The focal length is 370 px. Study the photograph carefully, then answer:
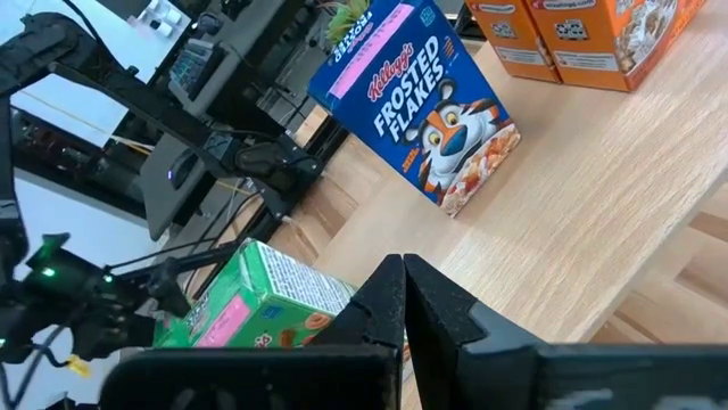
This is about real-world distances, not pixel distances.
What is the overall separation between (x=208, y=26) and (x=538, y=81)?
4.041 ft

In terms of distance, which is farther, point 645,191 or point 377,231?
point 377,231

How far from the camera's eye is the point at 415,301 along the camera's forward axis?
8.4cm

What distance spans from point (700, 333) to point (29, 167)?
383.0 cm

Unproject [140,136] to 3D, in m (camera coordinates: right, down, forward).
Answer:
(-1.713, -0.532, 2.750)

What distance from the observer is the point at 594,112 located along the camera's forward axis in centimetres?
22.0

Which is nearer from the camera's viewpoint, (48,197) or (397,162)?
(397,162)

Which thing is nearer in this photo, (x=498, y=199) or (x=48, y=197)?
(x=498, y=199)

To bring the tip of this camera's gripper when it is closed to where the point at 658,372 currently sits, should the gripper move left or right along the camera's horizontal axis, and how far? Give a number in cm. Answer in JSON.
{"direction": "right", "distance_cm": 1.7}

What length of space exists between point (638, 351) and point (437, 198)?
0.660 ft

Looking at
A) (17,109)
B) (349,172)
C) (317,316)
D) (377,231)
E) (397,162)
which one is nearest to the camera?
(317,316)

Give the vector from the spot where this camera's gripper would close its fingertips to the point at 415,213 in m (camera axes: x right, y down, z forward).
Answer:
(0.024, -0.014, 0.167)

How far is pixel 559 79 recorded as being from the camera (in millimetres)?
240

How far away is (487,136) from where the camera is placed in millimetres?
228

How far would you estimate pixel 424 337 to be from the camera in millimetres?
79

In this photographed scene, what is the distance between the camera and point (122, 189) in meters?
3.182

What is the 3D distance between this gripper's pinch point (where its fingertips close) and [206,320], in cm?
9.7

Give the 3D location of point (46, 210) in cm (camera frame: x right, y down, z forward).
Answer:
(-244.8, 2.3, 277.1)

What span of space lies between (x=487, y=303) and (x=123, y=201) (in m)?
3.746

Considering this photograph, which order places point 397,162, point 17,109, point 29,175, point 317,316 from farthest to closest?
point 29,175 > point 17,109 > point 397,162 > point 317,316

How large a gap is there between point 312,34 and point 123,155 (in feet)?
6.099

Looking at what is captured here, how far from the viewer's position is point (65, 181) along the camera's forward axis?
2948 millimetres

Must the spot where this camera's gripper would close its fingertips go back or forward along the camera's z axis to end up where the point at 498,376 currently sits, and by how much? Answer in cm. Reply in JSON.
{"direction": "back", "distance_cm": 6.4}

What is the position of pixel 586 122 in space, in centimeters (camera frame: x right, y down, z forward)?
(13.1, -5.1, 22.0)

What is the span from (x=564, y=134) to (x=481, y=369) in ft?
0.706

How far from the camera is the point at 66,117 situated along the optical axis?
2.495 meters

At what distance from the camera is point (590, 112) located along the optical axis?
0.221 metres
